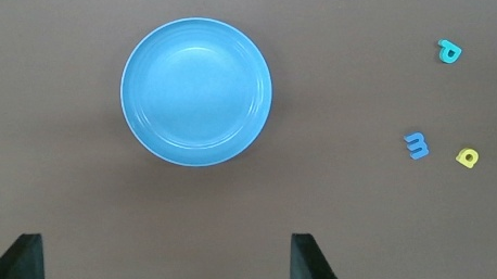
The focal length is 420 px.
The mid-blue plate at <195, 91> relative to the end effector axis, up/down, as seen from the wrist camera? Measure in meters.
Target offset 0.016 m up.
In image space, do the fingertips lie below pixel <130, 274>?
No.
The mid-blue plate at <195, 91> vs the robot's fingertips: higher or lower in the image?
In the image, the mid-blue plate at <195, 91> appears higher than the robot's fingertips.
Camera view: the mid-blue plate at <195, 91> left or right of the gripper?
Right, I think.
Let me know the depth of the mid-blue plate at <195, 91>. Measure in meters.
0.569 m from the camera.
